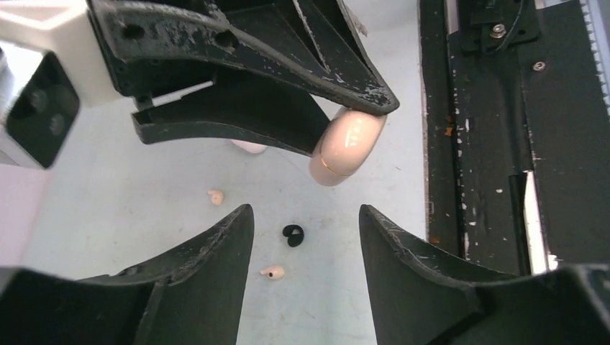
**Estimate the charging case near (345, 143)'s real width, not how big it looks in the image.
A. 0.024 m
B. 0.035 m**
A. 0.024 m

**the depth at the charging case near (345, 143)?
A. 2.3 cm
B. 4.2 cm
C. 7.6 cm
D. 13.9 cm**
D. 13.9 cm

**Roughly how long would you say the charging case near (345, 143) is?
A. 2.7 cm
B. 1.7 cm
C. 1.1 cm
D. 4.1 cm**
D. 4.1 cm

